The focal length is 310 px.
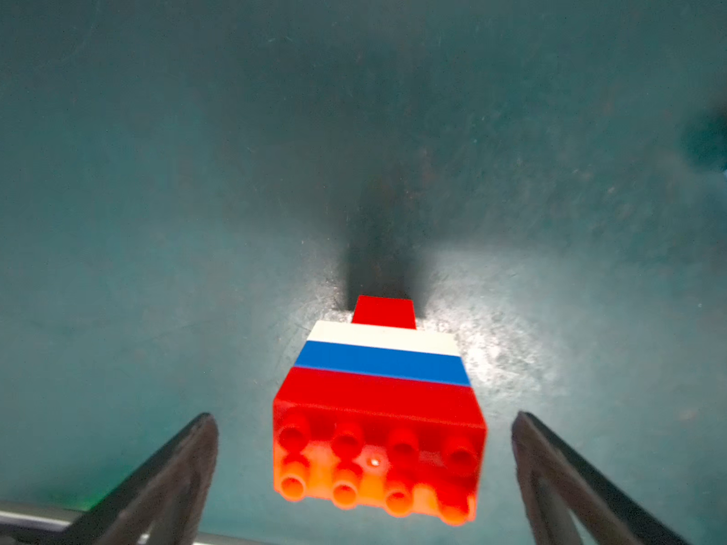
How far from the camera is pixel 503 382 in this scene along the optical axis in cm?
18.4

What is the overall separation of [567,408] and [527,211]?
114 mm

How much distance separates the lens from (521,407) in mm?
186

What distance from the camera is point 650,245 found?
15.7 centimetres

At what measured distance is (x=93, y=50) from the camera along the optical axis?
16.6 centimetres

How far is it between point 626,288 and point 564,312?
0.108ft

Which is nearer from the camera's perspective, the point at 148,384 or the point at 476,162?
the point at 476,162

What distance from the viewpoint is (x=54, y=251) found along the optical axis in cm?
19.8

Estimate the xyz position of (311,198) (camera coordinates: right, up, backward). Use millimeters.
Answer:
(-29, 39, -171)

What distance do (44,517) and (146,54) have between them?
0.34 m

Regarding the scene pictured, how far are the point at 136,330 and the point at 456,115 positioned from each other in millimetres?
233

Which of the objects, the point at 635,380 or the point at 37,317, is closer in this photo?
the point at 635,380

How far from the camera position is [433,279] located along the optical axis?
0.571 ft

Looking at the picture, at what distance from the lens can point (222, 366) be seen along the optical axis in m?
0.20

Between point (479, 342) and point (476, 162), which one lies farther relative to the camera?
point (479, 342)

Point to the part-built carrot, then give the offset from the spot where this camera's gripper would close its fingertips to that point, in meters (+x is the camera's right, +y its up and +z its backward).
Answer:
(380, 406), offset (0.005, 0.011, 0.004)

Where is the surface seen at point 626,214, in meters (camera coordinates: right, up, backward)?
(0.135, 0.028, -0.155)

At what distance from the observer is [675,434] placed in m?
0.18
